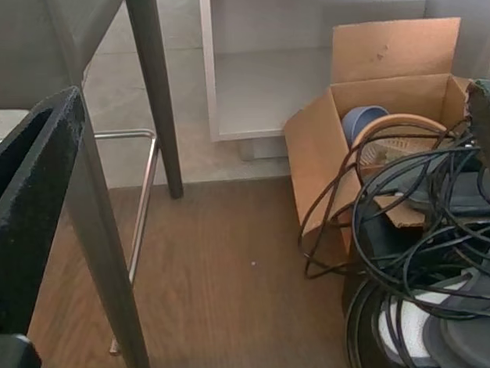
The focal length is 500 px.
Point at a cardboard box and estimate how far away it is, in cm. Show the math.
Pixel: (393, 55)
Opposite edges: (286, 144), (456, 36)
Span in the image = √((456 − 286)² + (144 − 36)²) = 201 px
True span ≈ 35.7 cm
Depth = focal length × true span / span in the image = 500 × 35.7 / 201 = 88.8 cm
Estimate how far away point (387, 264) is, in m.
0.542
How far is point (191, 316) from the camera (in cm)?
82.1
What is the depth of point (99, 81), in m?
1.378
